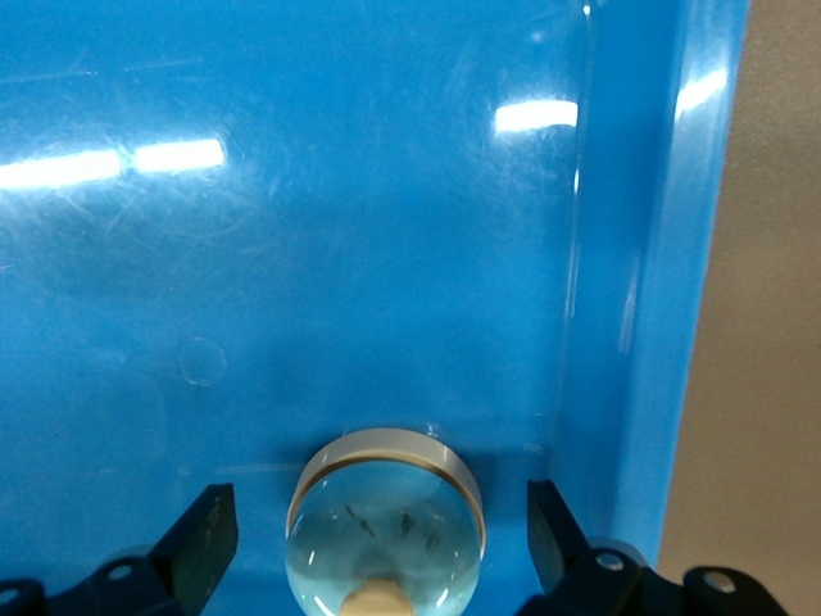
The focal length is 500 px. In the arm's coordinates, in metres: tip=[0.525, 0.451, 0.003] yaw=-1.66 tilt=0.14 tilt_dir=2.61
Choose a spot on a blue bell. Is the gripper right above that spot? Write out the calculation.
Blue bell: pixel (381, 522)
Spot straight below the gripper: (380, 490)
Error right in the image ≈ 0.004 m
Error up in the image ≈ 0.010 m (as if seen from straight overhead; perspective puts the point's pixel below the landing spot)
Image right, in the arm's axes = (cos(yaw), sin(yaw)) = (cos(-1.66), sin(-1.66)) = (-0.089, -0.996)
Image up, in the arm's axes = (-sin(yaw), cos(yaw)) = (0.996, -0.089)
Move = error right · image right + error up · image up = 0.004 · (-0.089, -0.996) + 0.010 · (0.996, -0.089) = (0.010, -0.005) m
Goal = tip + move = (0.525, 0.451) + (0.010, -0.005) = (0.535, 0.446) m
Length of the move = √(0.010² + (-0.005)²) = 0.011 m
Lined up (within 0.02 m)? 0.011 < 0.02, so yes
